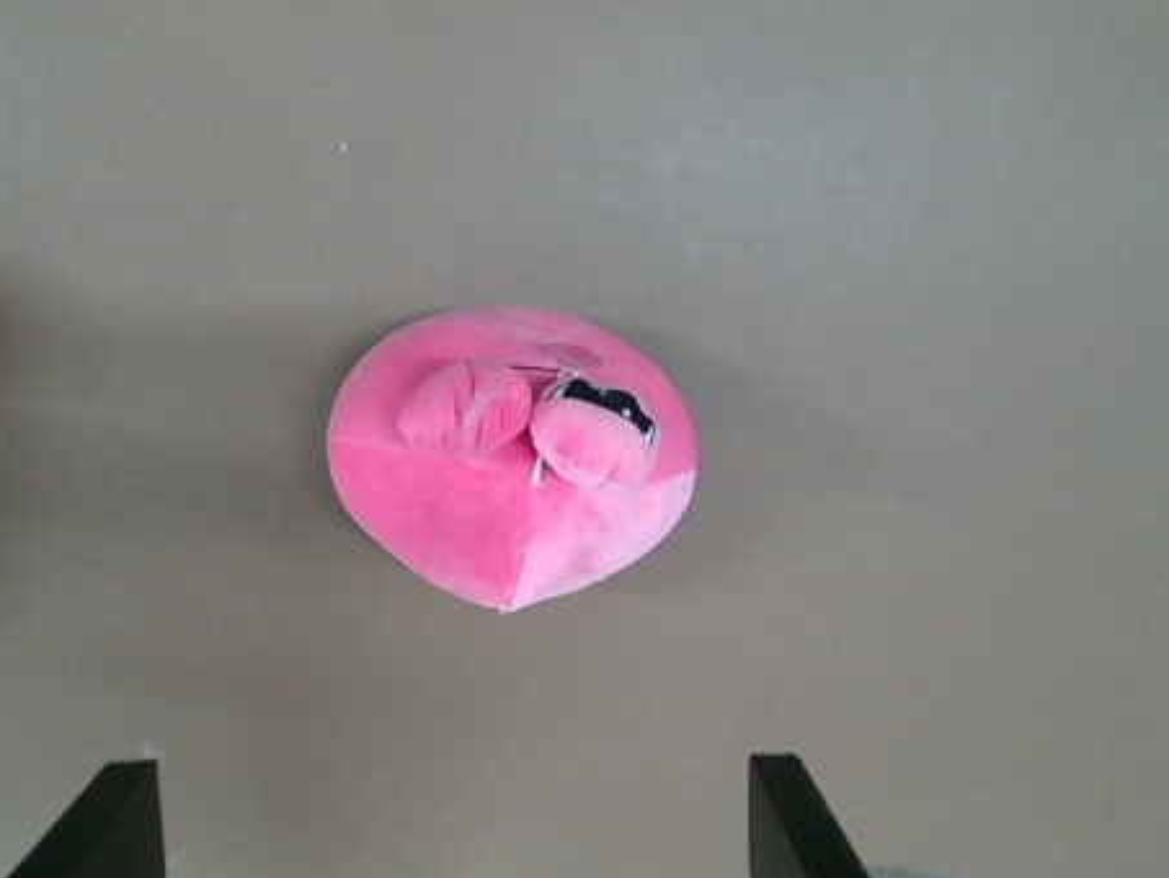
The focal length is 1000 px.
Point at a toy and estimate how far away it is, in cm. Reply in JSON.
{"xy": [512, 466], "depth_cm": 43.5}
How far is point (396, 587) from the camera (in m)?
0.613
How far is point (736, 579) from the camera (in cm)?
60.1
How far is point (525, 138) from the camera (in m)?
0.564
